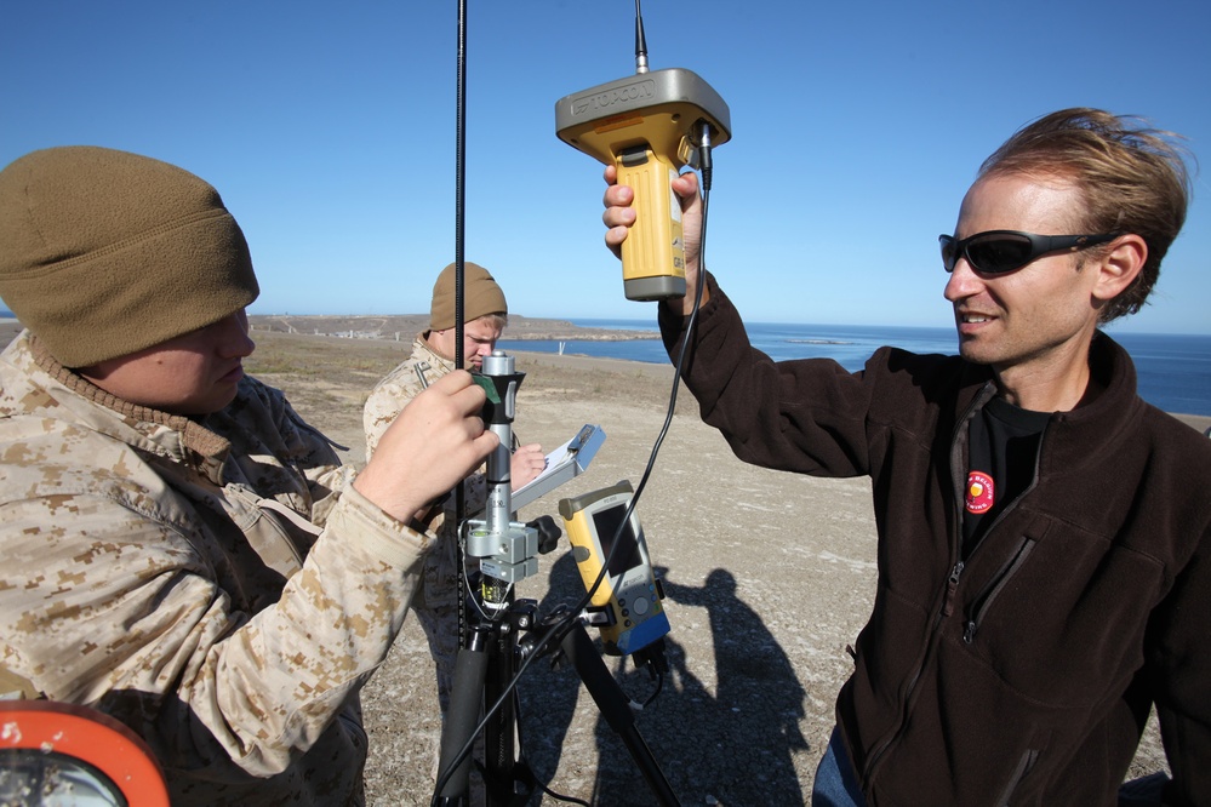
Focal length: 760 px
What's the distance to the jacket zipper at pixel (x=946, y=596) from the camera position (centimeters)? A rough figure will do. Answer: 76 cm.
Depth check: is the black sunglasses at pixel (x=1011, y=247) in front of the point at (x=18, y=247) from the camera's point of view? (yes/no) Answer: No.
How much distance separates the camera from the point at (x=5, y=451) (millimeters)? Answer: 545 mm.
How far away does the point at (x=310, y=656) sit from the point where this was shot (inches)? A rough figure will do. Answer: 21 in.
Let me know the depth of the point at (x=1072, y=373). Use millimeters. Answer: 785 mm.
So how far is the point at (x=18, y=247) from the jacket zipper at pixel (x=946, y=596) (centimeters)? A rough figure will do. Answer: 85 cm.
